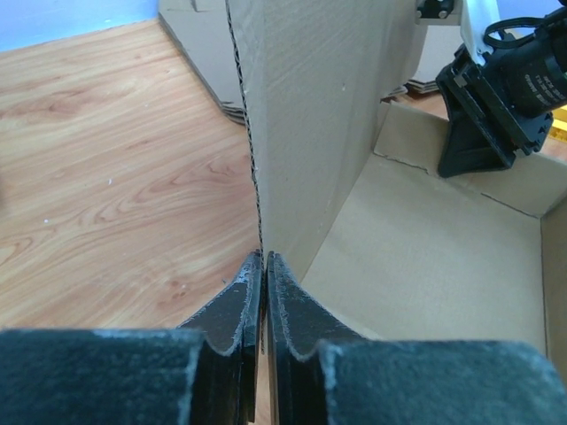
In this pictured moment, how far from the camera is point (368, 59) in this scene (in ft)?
0.841

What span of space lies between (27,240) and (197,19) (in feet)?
1.375

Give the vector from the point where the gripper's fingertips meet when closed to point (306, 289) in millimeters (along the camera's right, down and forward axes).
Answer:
(24, 39, 137)

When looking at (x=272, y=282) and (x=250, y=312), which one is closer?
(x=250, y=312)

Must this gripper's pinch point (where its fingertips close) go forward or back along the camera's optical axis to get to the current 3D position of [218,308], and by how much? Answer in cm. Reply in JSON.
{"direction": "back", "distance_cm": 5.9}

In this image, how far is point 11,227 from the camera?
0.993 feet

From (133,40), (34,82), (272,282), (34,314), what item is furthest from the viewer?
(133,40)

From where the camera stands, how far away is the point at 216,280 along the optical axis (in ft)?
0.968

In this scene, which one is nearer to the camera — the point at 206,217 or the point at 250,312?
the point at 250,312

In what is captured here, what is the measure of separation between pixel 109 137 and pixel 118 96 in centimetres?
7.8

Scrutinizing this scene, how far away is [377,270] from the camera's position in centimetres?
30.7

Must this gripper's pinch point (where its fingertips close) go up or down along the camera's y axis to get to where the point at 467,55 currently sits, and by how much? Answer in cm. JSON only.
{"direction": "up", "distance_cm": 14.2}

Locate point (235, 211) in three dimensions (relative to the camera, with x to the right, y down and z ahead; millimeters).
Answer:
(-44, -1, 344)

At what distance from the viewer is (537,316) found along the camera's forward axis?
302 mm

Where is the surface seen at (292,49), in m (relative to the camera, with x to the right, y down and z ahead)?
(0.003, -0.062, 0.146)

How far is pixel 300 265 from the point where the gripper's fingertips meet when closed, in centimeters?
11.3

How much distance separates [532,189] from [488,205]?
0.125 feet

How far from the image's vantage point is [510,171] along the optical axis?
352 mm

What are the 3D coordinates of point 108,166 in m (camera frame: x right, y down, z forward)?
(-0.169, -0.045, 0.362)

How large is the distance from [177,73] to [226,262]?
294 millimetres

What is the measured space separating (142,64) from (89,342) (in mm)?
527

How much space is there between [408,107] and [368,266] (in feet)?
0.517

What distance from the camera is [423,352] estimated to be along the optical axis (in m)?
0.034

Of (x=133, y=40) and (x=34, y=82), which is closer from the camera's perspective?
(x=34, y=82)

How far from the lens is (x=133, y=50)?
510 millimetres

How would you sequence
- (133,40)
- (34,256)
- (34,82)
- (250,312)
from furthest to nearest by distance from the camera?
(133,40)
(34,82)
(34,256)
(250,312)

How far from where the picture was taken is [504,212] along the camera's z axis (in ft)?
1.203
